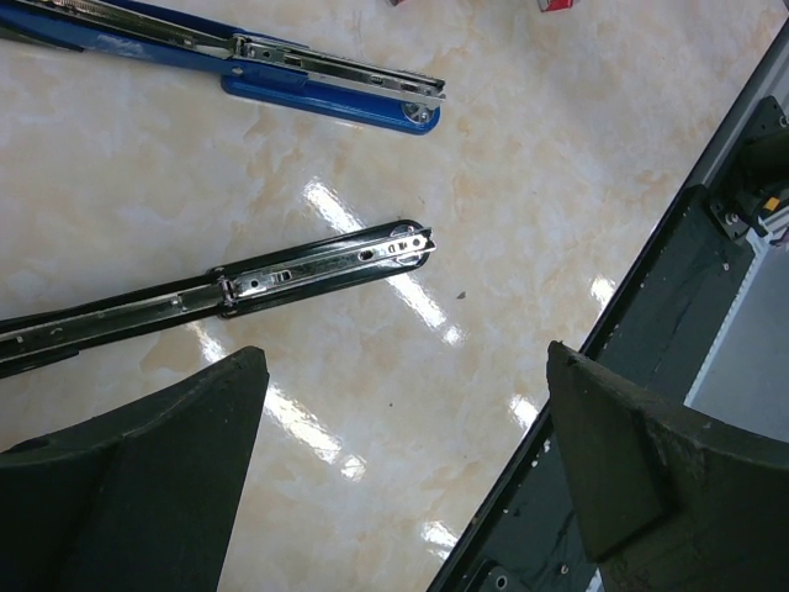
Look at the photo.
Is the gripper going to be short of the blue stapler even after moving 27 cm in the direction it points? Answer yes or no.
no

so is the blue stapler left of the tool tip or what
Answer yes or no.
yes

